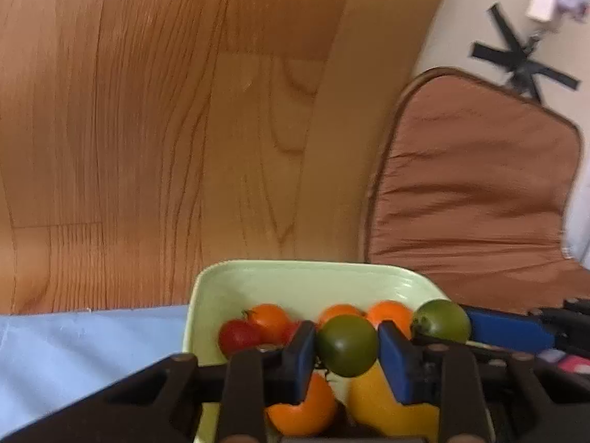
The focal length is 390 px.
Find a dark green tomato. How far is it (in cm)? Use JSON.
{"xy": [347, 346], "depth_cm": 14.7}
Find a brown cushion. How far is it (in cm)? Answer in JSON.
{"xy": [472, 180], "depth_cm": 42.1}
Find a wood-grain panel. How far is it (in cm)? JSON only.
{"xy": [137, 92], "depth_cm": 24.0}
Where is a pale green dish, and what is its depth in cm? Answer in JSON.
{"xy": [250, 279], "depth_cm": 27.7}
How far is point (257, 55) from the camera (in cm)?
26.5
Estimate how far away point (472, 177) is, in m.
0.419
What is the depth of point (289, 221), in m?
0.370
